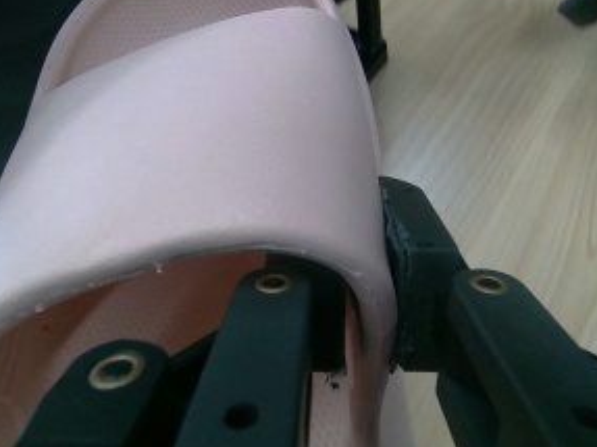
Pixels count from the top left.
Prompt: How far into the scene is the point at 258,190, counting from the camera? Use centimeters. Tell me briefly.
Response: Along the camera's viewing axis, the point at 258,190 is 8.2 cm out.

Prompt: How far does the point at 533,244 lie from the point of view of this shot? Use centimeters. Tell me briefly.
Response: Seen from the camera, the point at 533,244 lies at a depth of 24.0 cm.

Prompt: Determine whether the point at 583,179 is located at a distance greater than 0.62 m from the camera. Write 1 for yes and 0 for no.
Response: 0

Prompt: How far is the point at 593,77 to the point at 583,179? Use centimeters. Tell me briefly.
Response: Straight-line distance, the point at 593,77 to the point at 583,179: 8.8 cm.

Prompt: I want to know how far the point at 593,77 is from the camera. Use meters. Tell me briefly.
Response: The depth of the point at 593,77 is 0.292 m.

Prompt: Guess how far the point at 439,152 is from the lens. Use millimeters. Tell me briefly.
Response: The point at 439,152 sits 283 mm from the camera.

